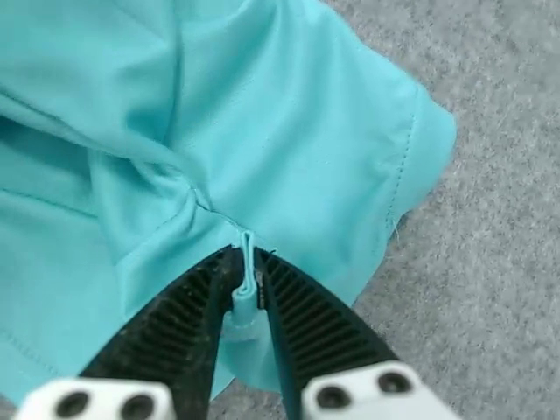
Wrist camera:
For this image, determine the depth of the spot at (223, 180). A rough figure will do. Answer in a sentence. Answer: The distance between the lens and the spot at (223, 180) is 16 cm.
Along the viewing direction, how far away is the turquoise shirt located at (220, 115)? A rough figure will do. Answer in a sentence. Answer: Measured from the camera, the turquoise shirt located at (220, 115) is 16 cm away.
Quick one: depth of the spot at (213, 103)? A rough figure will do. Answer in a sentence. Answer: In this image, the depth of the spot at (213, 103) is roughly 16 cm.
For this image, determine the depth of the spot at (194, 244). A rough figure will do. Answer in a sentence. Answer: As far as I can tell, the spot at (194, 244) is 15 cm from the camera.
